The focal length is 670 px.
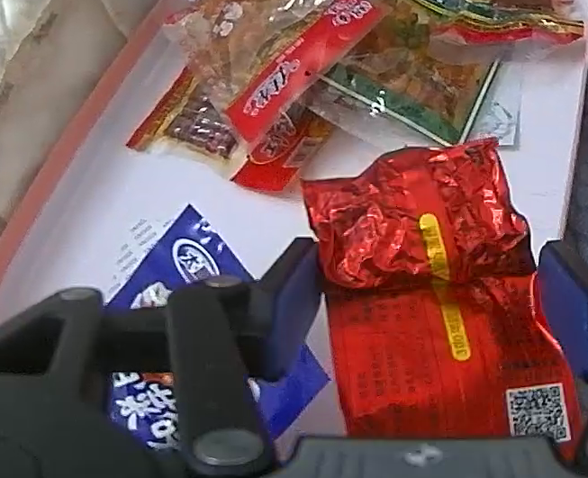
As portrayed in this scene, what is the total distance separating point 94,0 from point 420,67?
0.752ft

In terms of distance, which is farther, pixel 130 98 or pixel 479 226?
pixel 130 98

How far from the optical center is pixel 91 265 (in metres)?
0.376

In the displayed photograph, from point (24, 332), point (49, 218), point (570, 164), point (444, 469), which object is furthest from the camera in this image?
point (49, 218)

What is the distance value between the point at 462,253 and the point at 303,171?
23.1 cm

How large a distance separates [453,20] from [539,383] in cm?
28.5

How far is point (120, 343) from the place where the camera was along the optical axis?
95 millimetres

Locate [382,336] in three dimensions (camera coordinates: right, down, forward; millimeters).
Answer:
(16, 19, 127)

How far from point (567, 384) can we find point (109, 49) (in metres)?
0.400

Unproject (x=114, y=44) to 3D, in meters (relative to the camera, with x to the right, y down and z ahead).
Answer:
(-0.130, -0.130, 0.441)

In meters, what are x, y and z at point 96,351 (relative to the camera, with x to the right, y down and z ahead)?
(-0.027, 0.016, 0.086)

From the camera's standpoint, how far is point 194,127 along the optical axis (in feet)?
1.324

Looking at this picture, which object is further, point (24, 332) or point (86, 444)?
point (24, 332)

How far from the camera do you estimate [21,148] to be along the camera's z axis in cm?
39.2

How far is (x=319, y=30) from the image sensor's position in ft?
1.140

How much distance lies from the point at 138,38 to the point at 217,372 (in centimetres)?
40.9

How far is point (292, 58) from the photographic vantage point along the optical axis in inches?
13.66

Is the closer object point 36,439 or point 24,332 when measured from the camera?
point 36,439

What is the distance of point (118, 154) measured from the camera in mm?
419

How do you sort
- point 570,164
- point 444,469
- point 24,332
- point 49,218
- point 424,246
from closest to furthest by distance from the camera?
point 444,469
point 24,332
point 424,246
point 570,164
point 49,218

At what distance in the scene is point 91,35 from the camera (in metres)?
0.421

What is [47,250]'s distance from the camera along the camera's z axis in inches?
15.39

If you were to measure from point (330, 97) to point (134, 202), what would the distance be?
0.459 ft
